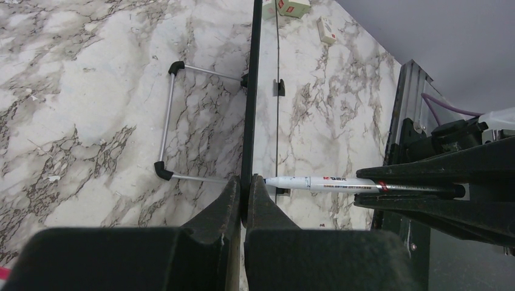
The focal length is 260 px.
Q: The marker: nearer than 3 cm to the end effector's fingertips? Reply YES or NO.
A: NO
